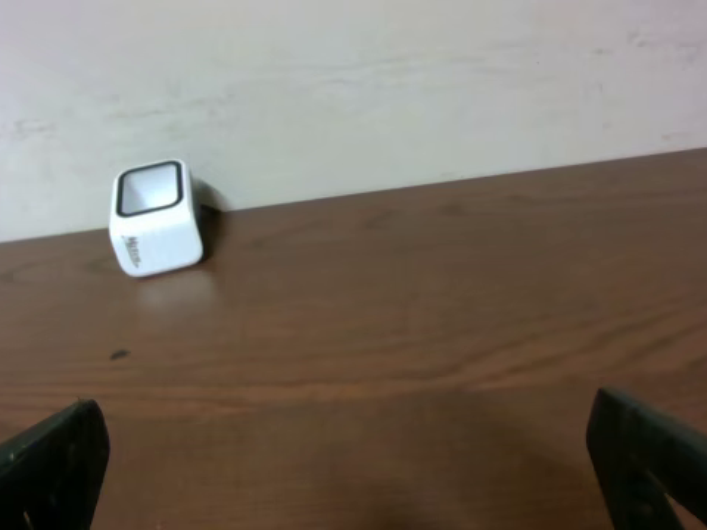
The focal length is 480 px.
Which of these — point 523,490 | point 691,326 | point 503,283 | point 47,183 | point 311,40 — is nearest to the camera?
point 523,490

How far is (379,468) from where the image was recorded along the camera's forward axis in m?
0.275

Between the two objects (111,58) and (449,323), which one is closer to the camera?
(449,323)

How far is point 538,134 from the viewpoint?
574 mm

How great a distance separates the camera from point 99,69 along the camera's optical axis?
53.7cm

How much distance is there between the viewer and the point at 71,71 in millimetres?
537

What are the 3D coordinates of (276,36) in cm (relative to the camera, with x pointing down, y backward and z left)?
(-25.1, -51.9, 8.5)

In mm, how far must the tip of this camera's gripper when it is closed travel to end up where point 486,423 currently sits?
221

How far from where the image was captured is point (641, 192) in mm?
509

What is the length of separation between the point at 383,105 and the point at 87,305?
389 millimetres

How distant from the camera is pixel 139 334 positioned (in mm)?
417

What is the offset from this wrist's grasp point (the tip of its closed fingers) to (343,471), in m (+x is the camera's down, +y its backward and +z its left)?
(0.085, -0.181, 0.002)

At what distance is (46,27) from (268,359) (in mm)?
459

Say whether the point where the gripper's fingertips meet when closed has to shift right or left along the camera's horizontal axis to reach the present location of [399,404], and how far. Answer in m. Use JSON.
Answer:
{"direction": "right", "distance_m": 0.033}

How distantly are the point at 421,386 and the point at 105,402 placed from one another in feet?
0.767

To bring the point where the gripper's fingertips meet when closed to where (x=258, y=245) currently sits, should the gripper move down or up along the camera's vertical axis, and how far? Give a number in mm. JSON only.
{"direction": "up", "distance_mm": 57}

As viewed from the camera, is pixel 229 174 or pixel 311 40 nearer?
pixel 311 40

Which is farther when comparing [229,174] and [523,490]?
[229,174]

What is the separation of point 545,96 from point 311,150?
0.279 m

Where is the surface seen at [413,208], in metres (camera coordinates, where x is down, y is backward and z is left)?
(-0.065, -0.553, -0.068)

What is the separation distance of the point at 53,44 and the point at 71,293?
11.14 inches

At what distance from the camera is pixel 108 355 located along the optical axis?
1.308ft

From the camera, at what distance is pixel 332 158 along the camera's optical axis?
0.589m

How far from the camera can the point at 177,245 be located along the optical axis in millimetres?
491

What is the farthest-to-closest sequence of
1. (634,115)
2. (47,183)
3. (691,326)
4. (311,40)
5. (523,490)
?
(47,183), (634,115), (311,40), (691,326), (523,490)

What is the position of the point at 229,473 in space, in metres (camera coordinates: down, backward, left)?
(0.125, -0.285, 0.075)

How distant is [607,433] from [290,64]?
52.8 cm
